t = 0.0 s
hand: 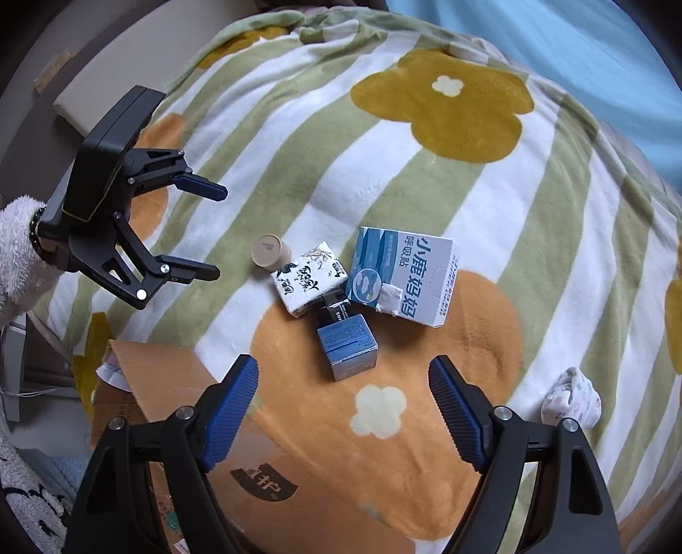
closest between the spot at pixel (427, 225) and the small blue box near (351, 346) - the small blue box near (351, 346)
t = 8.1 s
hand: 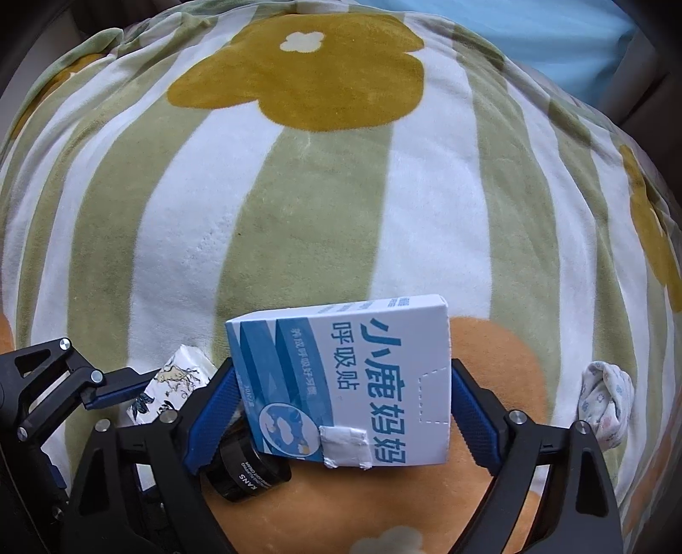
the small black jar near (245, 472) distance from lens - 8.6 centimetres
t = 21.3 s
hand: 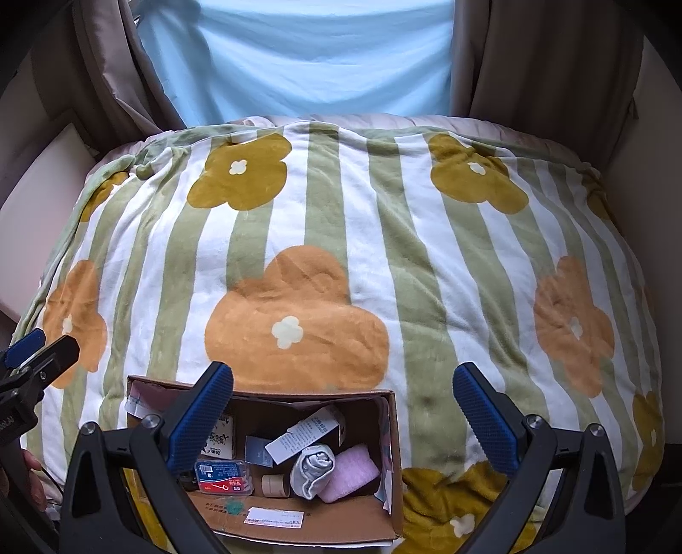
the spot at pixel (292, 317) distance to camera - 35.7 centimetres
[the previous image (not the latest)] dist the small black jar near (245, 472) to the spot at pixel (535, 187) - 24.4 centimetres
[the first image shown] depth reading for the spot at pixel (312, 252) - 23.2 centimetres
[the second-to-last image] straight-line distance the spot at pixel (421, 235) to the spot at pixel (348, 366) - 7.5 centimetres
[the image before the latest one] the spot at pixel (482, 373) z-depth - 11.0 centimetres
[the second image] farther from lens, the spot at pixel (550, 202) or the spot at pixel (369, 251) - the spot at pixel (550, 202)
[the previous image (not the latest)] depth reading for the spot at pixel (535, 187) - 14.1 centimetres
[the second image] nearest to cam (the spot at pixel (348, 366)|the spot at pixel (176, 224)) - the spot at pixel (348, 366)
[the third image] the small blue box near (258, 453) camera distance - 25.2 centimetres
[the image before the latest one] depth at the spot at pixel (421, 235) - 12.3 centimetres
